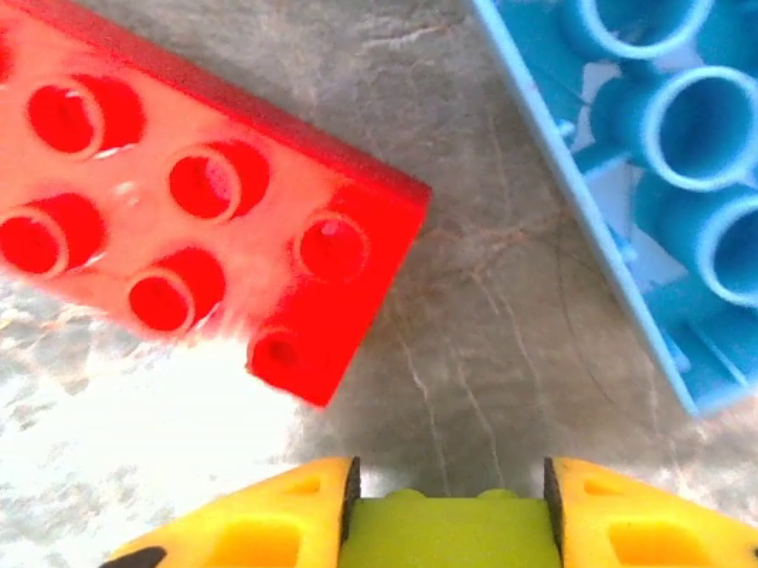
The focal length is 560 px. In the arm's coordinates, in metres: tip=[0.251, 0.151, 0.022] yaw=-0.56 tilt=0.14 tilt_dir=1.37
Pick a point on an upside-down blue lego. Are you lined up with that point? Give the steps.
Upside-down blue lego: at (706, 156)
Going straight down, the gripper lands at: (458, 486)
Gap right in the image: about 0.030 m
Gap up in the image: about 0.056 m
Image right, in the arm's axes = (cos(yaw), sin(yaw)) = (cos(-0.56), sin(-0.56)) = (0.847, -0.531)
Image up, in the arm's axes = (-sin(yaw), cos(yaw)) = (0.531, 0.847)
Move = gap right * image right + gap up * image up = 0.030 * (0.847, -0.531) + 0.056 * (0.531, 0.847) = (0.055, 0.032) m
Target = tip + move = (0.251, 0.151) + (0.055, 0.032) = (0.306, 0.183) m
Length of the move = sqrt(0.055^2 + 0.032^2) = 0.064 m
Lined up (within 0.02 m)? 0.064 >= 0.02, so no
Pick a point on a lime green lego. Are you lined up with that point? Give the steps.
Lime green lego: at (445, 560)
Going straight down, the gripper lands at: (458, 486)
Gap right in the image: about -0.001 m
Gap up in the image: about 0.004 m
Image right, in the arm's axes = (cos(yaw), sin(yaw)) = (cos(-0.56), sin(-0.56)) = (0.847, -0.531)
Image up, in the arm's axes = (-sin(yaw), cos(yaw)) = (0.531, 0.847)
Move = gap right * image right + gap up * image up = -0.001 * (0.847, -0.531) + 0.004 * (0.531, 0.847) = (0.001, 0.004) m
Target = tip + move = (0.251, 0.151) + (0.001, 0.004) = (0.252, 0.155) m
Length of the move = sqrt(0.001^2 + 0.004^2) = 0.004 m
Lined up (within 0.02 m)? 0.004 < 0.02, so yes
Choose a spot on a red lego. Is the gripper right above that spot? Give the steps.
Red lego: at (182, 213)
Going straight down, the gripper lands at: (458, 486)
Gap right in the image: about -0.031 m
Gap up in the image: about 0.050 m
Image right, in the arm's axes = (cos(yaw), sin(yaw)) = (cos(-0.56), sin(-0.56)) = (0.847, -0.531)
Image up, in the arm's axes = (-sin(yaw), cos(yaw)) = (0.531, 0.847)
Move = gap right * image right + gap up * image up = -0.031 * (0.847, -0.531) + 0.050 * (0.531, 0.847) = (0.000, 0.059) m
Target = tip + move = (0.251, 0.151) + (0.000, 0.059) = (0.251, 0.210) m
Length of the move = sqrt(0.000^2 + 0.059^2) = 0.059 m
Lined up (within 0.02 m)? 0.059 >= 0.02, so no
